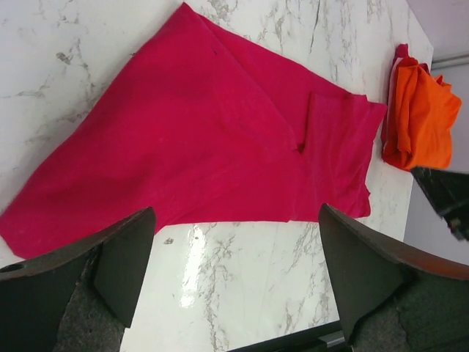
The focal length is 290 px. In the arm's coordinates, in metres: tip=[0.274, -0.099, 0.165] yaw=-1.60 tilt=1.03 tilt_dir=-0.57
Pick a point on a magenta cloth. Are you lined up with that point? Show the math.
Magenta cloth: pixel (212, 128)
Where the gripper would land if lowered straight down: (135, 192)
Offset right in the picture ~ 0.089 m
Offset up in the picture ~ 0.063 m
Picture right, in the arm's axes = (cos(yaw), sin(yaw)) = (cos(-1.60), sin(-1.60)) = (-0.029, -1.000)
Picture up, in the arm's axes = (-sin(yaw), cos(yaw)) = (1.000, -0.029)
Move = offset right * picture right + offset up * picture up = 0.089 * (-0.029, -1.000) + 0.063 * (1.000, -0.029) = (0.060, -0.091) m
New position = tip + move = (0.274, -0.099) + (0.060, -0.091) = (0.334, -0.190) m
Length of the move = sqrt(0.060**2 + (-0.091)**2) = 0.109 m
Lined up (within 0.02 m)? 0.109 >= 0.02, so no
